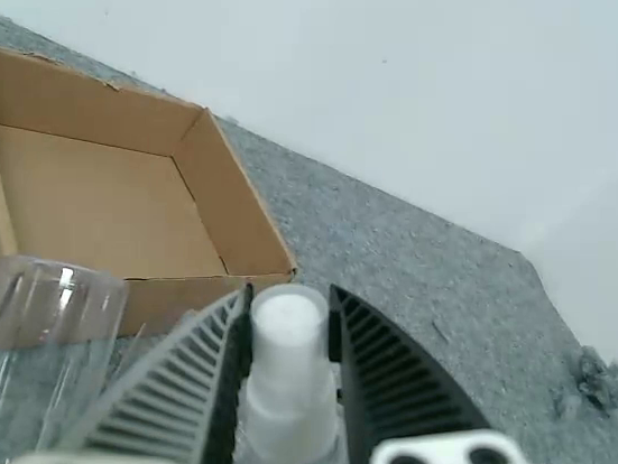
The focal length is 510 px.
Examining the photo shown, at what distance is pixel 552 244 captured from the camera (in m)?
0.80

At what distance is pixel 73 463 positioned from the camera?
7.3cm

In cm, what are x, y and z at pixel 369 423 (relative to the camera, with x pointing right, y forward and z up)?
(1.0, 8.5, -3.2)

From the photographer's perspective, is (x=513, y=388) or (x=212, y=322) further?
(x=513, y=388)

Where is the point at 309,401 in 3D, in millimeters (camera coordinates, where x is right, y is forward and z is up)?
(0, 134, -45)

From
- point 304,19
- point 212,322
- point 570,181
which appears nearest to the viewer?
point 212,322

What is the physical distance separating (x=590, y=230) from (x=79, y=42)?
28.24 inches

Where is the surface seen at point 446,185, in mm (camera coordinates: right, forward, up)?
(195, 707, 66)

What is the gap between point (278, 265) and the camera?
1.192 feet

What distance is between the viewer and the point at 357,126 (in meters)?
0.62

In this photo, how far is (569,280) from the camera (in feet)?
2.48

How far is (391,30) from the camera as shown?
53.3cm

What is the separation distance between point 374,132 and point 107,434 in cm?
57.8

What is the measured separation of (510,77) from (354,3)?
0.22 m

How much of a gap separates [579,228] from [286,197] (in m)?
0.49

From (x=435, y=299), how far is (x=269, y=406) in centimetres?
45.1

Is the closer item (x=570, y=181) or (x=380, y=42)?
(x=380, y=42)

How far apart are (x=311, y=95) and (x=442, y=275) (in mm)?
262

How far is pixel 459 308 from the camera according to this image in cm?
57.0

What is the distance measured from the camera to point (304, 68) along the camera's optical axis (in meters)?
0.55

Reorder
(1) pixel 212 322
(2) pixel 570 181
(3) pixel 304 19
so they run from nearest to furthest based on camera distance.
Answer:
1. (1) pixel 212 322
2. (3) pixel 304 19
3. (2) pixel 570 181

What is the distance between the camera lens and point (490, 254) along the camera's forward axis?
2.357ft

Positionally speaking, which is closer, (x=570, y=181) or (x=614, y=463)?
(x=614, y=463)
